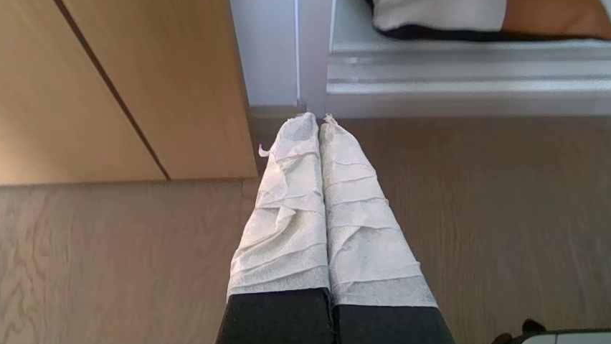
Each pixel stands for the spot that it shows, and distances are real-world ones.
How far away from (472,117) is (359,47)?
0.25 metres

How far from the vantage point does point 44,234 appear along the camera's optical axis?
77.0 centimetres

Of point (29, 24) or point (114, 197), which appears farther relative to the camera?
point (114, 197)

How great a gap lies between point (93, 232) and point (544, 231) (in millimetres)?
753

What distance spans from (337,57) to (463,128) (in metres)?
0.27

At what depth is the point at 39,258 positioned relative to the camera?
75.5 cm

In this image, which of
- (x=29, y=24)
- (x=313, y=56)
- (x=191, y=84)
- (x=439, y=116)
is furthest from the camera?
(x=439, y=116)

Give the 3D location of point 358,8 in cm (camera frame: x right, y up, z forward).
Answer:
(9.9, 30.8, 87.7)

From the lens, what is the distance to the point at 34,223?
2.547 feet

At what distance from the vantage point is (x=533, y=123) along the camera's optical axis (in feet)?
2.89

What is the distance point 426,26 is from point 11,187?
0.77 meters

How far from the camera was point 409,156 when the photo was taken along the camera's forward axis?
84.9 centimetres

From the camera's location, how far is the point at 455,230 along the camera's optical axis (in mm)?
794

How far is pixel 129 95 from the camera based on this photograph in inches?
22.35

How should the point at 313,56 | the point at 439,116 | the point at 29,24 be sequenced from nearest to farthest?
the point at 29,24 → the point at 313,56 → the point at 439,116

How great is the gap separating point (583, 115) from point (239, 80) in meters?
0.67

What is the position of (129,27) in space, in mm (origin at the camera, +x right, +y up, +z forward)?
(-182, 149, 462)

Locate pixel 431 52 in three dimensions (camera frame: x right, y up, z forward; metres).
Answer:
(0.225, 0.216, 0.853)

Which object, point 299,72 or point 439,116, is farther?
point 439,116

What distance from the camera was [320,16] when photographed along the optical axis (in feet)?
2.08

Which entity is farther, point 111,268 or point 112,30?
point 111,268

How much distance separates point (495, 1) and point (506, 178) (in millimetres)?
297

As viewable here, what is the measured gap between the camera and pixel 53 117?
1.966 feet
